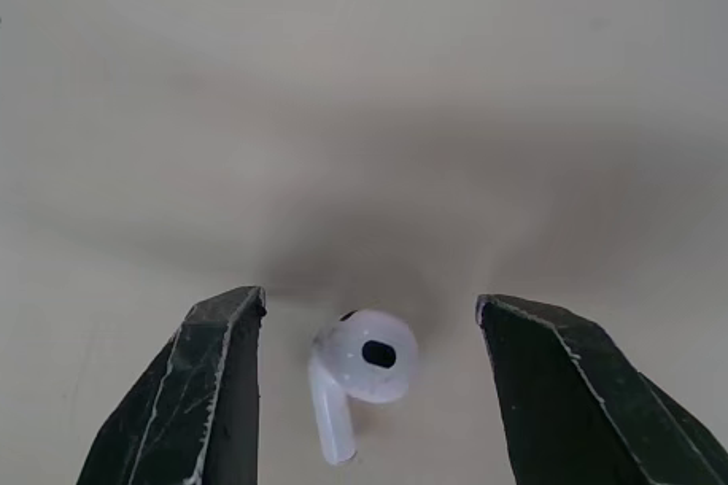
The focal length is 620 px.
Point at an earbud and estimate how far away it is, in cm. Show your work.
Location: (366, 355)
Edges: (317, 417), (398, 319)
Span in the image = √((398 − 317)² + (417 − 319)²) = 127 px
Physical span ≈ 2.3 cm
Distance from the camera = focal length × physical span ÷ span in the image = 620 × 2.3 ÷ 127 = 11.2 cm
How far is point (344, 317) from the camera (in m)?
0.108
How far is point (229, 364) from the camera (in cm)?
7.6
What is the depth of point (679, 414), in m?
0.067
